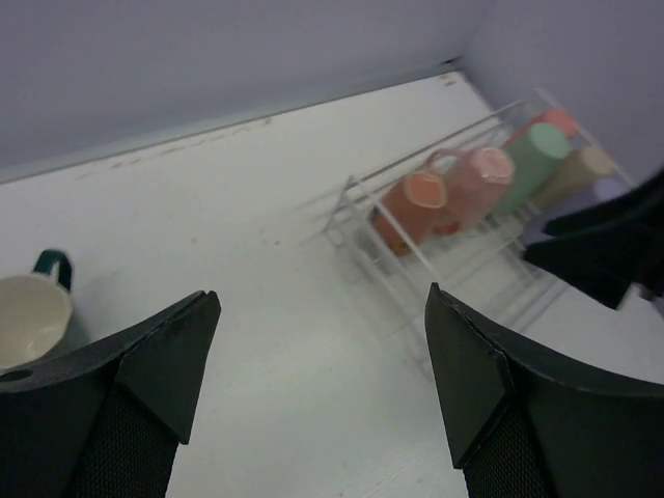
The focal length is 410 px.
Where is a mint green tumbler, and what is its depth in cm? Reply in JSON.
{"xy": [541, 149], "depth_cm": 51.7}
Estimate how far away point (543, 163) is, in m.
0.52
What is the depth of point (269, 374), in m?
0.47
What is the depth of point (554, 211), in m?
0.58
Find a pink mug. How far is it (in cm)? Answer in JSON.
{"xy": [480, 175], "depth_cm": 49.5}
